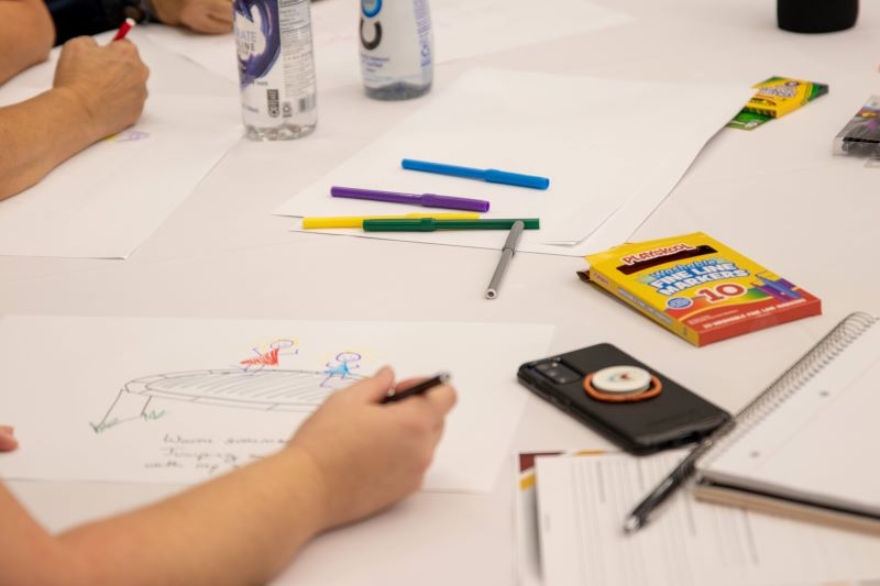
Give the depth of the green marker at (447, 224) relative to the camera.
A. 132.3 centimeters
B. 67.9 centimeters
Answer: A. 132.3 centimeters
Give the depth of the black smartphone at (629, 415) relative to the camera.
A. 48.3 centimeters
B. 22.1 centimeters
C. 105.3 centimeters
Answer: C. 105.3 centimeters
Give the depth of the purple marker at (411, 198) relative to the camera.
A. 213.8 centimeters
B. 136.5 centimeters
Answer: B. 136.5 centimeters
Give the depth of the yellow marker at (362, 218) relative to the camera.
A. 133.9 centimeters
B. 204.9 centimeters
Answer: A. 133.9 centimeters
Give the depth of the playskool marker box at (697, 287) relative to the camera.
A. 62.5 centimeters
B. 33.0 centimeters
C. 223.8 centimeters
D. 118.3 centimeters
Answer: D. 118.3 centimeters
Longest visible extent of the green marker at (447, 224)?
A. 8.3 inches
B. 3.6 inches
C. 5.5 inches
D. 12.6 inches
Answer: C. 5.5 inches
